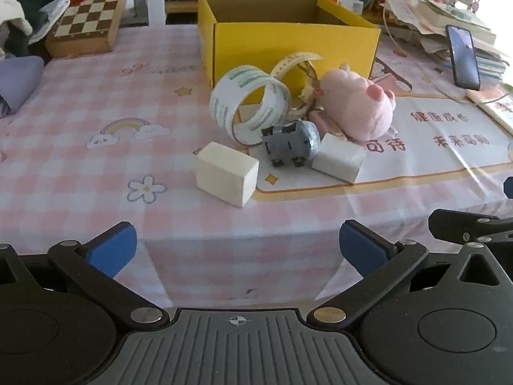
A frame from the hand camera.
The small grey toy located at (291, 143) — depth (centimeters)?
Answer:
Maybe 30.8 centimeters.
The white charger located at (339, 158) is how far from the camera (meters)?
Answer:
Close to 0.314 meters.
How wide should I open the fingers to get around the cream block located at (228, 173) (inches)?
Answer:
2.5 inches wide.
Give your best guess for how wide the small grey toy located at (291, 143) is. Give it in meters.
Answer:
About 0.059 meters.
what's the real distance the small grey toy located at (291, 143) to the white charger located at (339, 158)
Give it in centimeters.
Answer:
That's roughly 5.5 centimeters.
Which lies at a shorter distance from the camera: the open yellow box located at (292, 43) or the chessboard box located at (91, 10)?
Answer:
The open yellow box is closer.
